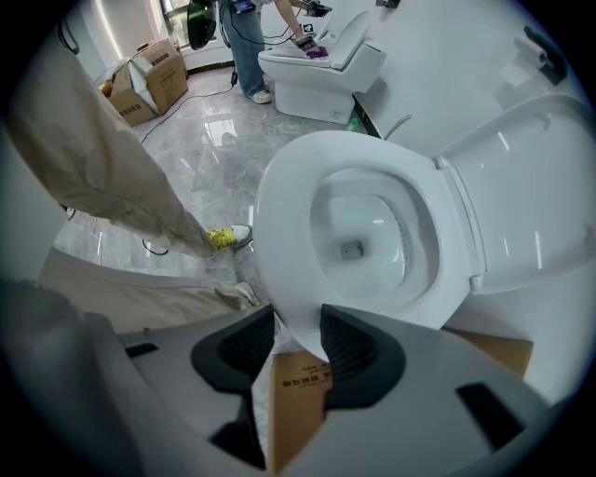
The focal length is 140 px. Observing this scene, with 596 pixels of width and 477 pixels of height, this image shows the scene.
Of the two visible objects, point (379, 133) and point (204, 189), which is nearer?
point (204, 189)

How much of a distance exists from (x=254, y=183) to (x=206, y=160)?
0.35 meters

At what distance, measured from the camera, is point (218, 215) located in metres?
0.61

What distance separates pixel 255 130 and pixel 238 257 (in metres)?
0.79

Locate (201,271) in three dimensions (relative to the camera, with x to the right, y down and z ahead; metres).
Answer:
(-0.426, 0.162, 0.537)

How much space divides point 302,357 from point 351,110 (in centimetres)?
148.0

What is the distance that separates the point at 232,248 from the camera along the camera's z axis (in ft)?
1.90

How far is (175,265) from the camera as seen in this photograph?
1.712 ft

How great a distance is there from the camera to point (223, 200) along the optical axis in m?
0.63

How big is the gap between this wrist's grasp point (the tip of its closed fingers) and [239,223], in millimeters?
579

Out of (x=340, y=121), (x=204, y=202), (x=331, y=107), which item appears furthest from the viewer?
(x=340, y=121)

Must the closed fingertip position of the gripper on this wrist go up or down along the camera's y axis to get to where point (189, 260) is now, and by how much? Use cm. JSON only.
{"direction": "down", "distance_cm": 6.3}

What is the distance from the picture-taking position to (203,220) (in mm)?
589

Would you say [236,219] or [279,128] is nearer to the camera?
[236,219]

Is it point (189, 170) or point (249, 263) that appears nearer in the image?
point (249, 263)

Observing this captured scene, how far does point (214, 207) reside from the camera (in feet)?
2.01

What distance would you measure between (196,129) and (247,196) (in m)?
0.72

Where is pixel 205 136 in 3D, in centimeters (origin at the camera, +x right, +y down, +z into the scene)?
(-61.2, -64.9, 71.0)

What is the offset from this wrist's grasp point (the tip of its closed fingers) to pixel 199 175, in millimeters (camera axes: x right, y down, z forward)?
(-531, -377, 534)

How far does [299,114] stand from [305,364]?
140.5cm

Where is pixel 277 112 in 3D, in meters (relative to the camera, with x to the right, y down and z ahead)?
(-0.150, -0.909, 0.837)

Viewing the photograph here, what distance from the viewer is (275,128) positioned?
0.79 metres

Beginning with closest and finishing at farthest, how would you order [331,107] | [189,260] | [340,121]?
1. [189,260]
2. [331,107]
3. [340,121]

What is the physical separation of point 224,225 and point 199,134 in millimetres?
725

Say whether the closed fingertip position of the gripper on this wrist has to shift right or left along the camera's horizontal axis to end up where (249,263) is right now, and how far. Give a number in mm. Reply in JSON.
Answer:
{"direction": "left", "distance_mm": 204}

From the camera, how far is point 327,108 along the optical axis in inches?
30.82

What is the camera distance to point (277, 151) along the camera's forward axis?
737 millimetres
